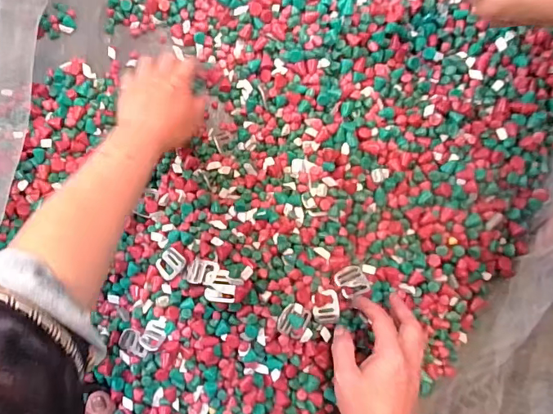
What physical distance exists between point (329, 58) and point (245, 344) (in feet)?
1.084

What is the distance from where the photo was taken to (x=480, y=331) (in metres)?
0.555

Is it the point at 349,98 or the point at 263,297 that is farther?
the point at 349,98

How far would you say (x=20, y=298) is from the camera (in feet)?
0.813

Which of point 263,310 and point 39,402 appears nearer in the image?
point 39,402

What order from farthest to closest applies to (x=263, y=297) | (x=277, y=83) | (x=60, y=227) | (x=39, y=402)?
(x=277, y=83) > (x=263, y=297) > (x=60, y=227) > (x=39, y=402)

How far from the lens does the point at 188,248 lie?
0.478 m

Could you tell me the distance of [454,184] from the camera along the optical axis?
538 millimetres

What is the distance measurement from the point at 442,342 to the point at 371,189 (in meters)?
0.188

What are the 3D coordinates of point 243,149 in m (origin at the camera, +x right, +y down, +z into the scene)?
(-0.043, -0.069, 0.539)

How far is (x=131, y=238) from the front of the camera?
1.598 ft

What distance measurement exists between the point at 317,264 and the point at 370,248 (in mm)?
67

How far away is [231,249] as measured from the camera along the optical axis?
1.577 ft

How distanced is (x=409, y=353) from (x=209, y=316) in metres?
0.191

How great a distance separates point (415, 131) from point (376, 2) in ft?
0.515

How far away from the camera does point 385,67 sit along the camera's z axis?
550 mm

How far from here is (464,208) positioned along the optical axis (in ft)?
1.760

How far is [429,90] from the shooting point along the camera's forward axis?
56.4cm

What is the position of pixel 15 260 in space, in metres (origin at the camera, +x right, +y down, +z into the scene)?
(-0.164, 0.033, 0.262)

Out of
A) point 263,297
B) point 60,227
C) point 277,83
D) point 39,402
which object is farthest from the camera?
point 277,83

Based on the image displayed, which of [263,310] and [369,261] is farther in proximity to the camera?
[369,261]

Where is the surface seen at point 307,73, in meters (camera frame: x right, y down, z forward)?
(0.030, -0.151, 0.526)

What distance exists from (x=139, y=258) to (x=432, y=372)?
34.6cm
